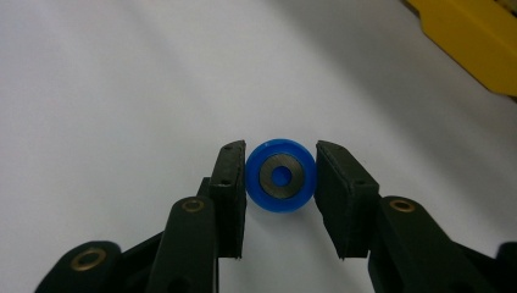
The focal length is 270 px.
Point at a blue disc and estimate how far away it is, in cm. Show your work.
Position in the image: (285, 149)
Opposite edges: (280, 139), (280, 211)
Size in pixels = 211 - 139 = 72 px
True size ≈ 2.5 cm
Distance = focal length * true size / size in pixels = 270 * 2.5 / 72 = 9.4 cm
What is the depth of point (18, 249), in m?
0.13
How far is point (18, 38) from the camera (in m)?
0.16
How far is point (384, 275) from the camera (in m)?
0.07
